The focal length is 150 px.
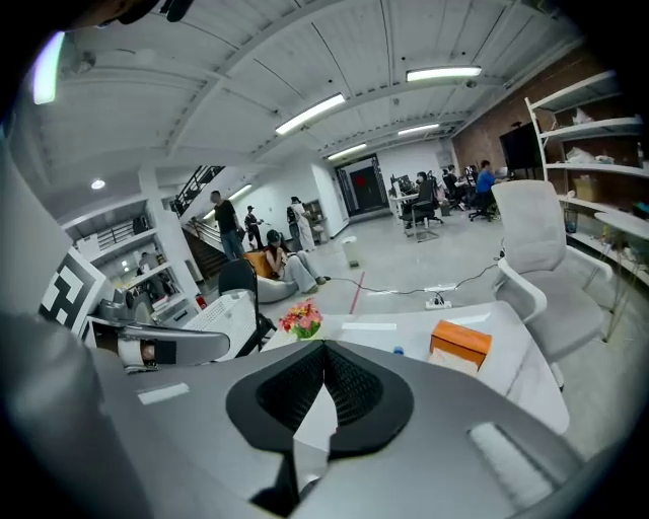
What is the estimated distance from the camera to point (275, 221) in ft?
16.18

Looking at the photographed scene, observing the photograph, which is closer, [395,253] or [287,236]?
[395,253]

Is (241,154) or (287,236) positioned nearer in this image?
(241,154)

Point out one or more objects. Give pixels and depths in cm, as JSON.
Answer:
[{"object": "flowers", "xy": [301, 319], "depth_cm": 45.5}]

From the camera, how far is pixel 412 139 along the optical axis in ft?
12.70

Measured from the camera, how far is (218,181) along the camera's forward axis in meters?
3.73

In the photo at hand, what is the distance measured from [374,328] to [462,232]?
2.76 m

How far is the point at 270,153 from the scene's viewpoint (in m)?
3.37

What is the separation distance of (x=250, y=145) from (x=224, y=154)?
0.61m

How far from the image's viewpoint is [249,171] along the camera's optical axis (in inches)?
157.49

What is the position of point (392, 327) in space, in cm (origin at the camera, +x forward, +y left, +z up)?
(51.1, -25.0, -23.2)

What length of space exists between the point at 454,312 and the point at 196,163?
146.81 inches

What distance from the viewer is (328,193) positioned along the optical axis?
15.358 feet

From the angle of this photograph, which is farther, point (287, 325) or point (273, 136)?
point (273, 136)

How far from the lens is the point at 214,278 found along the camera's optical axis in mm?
3668

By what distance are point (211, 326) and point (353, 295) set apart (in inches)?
50.34

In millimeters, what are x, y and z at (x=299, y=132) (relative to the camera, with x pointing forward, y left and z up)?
(2481, 497, 2647)

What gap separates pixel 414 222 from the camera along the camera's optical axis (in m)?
2.14
